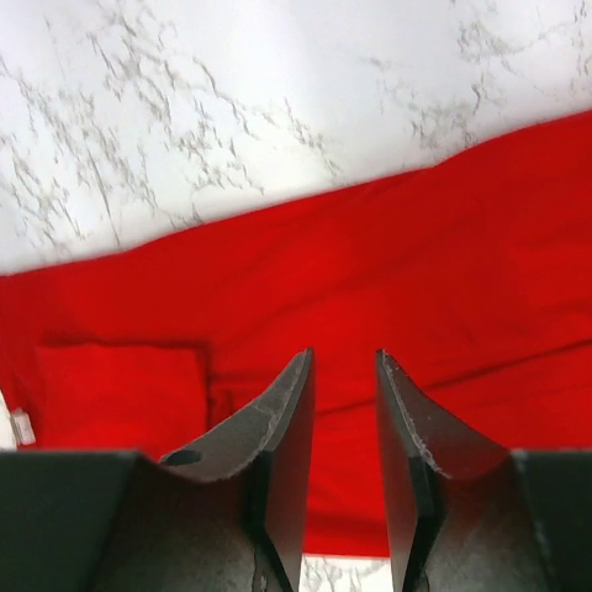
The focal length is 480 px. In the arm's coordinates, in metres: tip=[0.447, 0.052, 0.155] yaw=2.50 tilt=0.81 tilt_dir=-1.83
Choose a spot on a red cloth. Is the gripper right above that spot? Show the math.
Red cloth: pixel (550, 276)
Going straight down, the gripper lands at: (432, 303)
Error right in the picture ≈ 0.062 m
Error up in the picture ≈ 0.017 m
Picture right, in the arm's axes = (cos(yaw), sin(yaw)) = (cos(2.50), sin(2.50)) = (-0.801, 0.598)
Picture up, in the arm's axes = (-sin(yaw), cos(yaw)) = (-0.598, -0.801)
Move = error right * picture right + error up * picture up = 0.062 * (-0.801, 0.598) + 0.017 * (-0.598, -0.801) = (-0.060, 0.023) m
Target = tip + move = (0.447, 0.052) + (-0.060, 0.023) = (0.387, 0.075) m
Distance to move = sqrt((-0.060)^2 + 0.023^2) = 0.064 m
Lined up (within 0.02 m)? 0.064 >= 0.02, so no
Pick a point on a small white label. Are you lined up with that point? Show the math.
Small white label: pixel (21, 422)
Going straight down, the gripper lands at: (432, 303)
Error right in the picture ≈ -0.346 m
Error up in the picture ≈ -0.117 m
Picture right, in the arm's axes = (cos(yaw), sin(yaw)) = (cos(2.50), sin(2.50)) = (-0.801, 0.598)
Picture up, in the arm's axes = (-sin(yaw), cos(yaw)) = (-0.598, -0.801)
Move = error right * picture right + error up * picture up = -0.346 * (-0.801, 0.598) + (-0.117) * (-0.598, -0.801) = (0.347, -0.113) m
Target = tip + move = (0.447, 0.052) + (0.347, -0.113) = (0.794, -0.061) m
Distance to move = sqrt(0.347^2 + (-0.113)^2) = 0.365 m
Lined up (within 0.02 m)? 0.365 >= 0.02, so no
